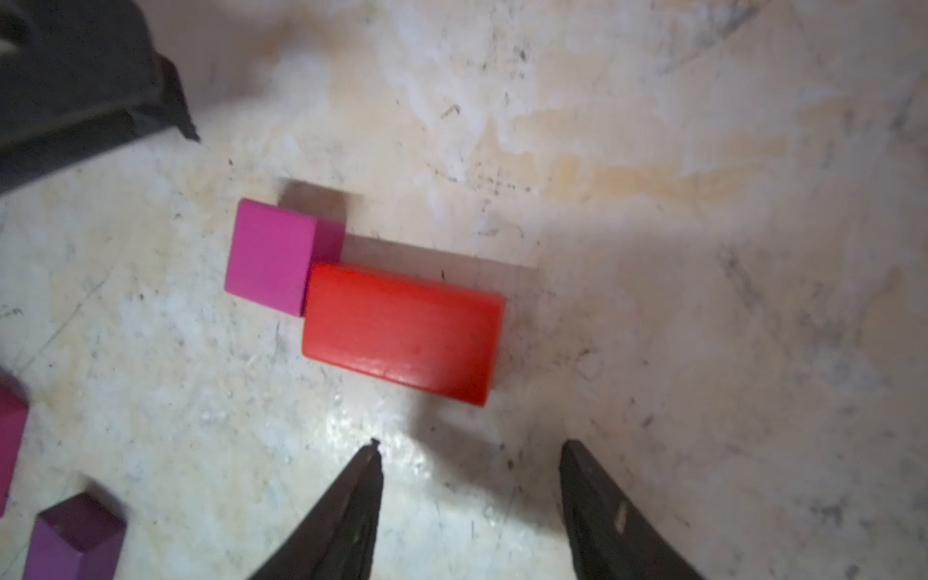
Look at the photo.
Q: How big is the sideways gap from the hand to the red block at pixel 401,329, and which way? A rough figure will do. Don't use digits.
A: Left: two centimetres.
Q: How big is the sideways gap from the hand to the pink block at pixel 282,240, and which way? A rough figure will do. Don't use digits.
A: Left: six centimetres.
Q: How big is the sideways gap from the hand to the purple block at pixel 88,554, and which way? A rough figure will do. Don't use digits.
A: Left: fifteen centimetres.
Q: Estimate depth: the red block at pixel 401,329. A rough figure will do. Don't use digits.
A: Ten centimetres.
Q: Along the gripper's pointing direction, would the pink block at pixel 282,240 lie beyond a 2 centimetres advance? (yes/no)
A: Yes.
